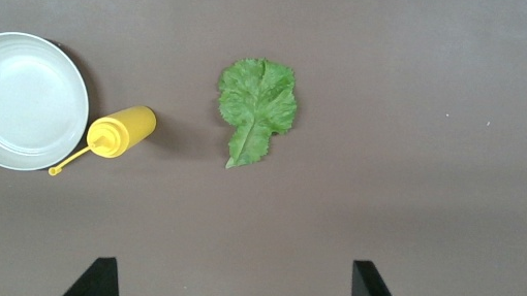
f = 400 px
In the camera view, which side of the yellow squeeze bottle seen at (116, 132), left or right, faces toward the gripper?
Right.

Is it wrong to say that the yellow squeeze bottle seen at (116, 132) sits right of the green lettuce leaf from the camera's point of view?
Yes.

